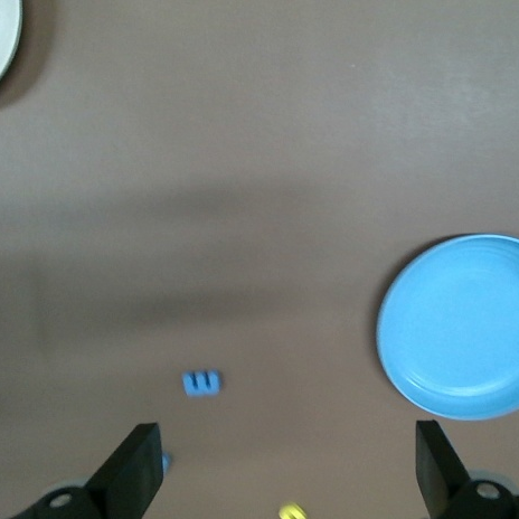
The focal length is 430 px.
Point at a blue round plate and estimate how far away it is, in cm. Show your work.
Pixel: (478, 321)
Endpoints: (477, 235), (477, 418)
Apparent span = 418 − 235 = 183 px
Actual span ≈ 19.4 cm
Distance = focal length × actual span ÷ apparent span = 430 × 19.4 ÷ 183 = 45.6 cm
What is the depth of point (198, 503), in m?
0.513
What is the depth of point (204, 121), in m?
0.397
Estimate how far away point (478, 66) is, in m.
0.386
